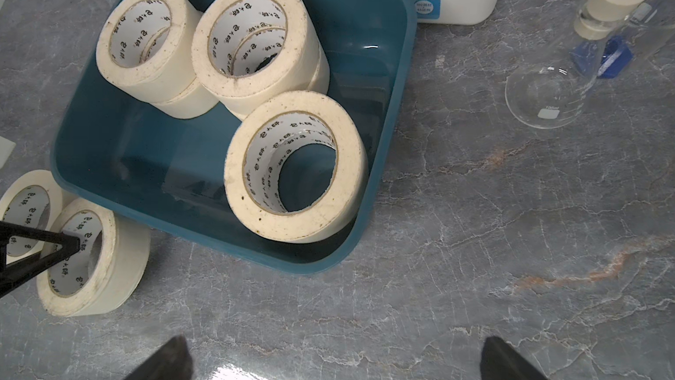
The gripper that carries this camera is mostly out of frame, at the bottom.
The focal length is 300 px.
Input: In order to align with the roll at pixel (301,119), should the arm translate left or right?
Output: Left
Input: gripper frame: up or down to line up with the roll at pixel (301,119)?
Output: Up
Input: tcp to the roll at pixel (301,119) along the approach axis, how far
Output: Approximately 18.4 centimetres
